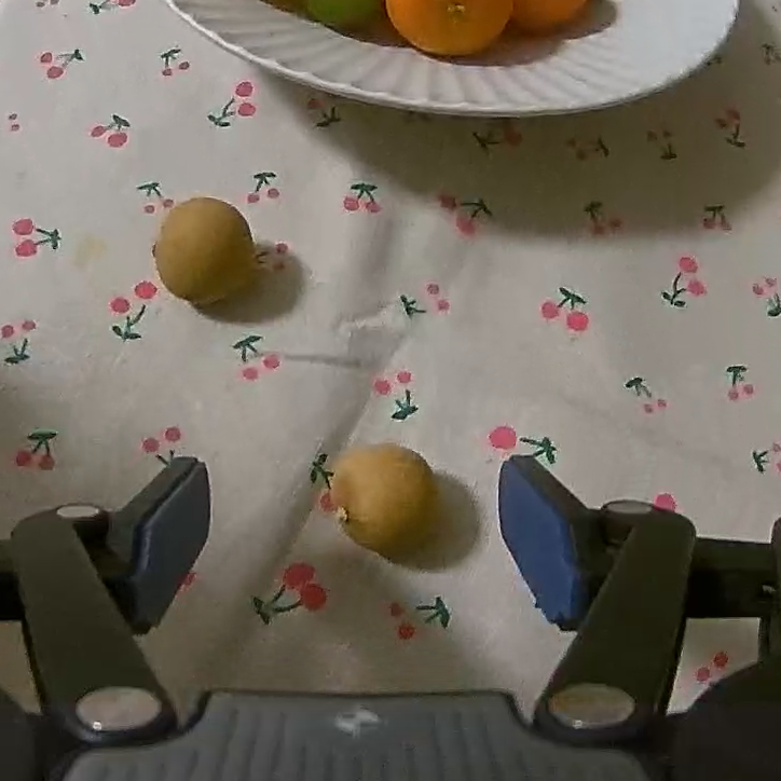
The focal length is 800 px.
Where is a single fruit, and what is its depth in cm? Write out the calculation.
Location: (205, 249)
Endpoints: (172, 206), (238, 298)
Size in pixels = √((238 - 172)² + (298 - 206)²) = 113 px
Physical size ≈ 3.0 cm
Depth = focal length × physical size / size in pixels = 800 × 3.0 / 113 = 21.2 cm
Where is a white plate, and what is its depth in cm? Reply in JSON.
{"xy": [674, 31], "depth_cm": 23.1}
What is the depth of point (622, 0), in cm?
25.4
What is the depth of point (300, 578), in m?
0.178
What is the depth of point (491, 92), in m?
0.208
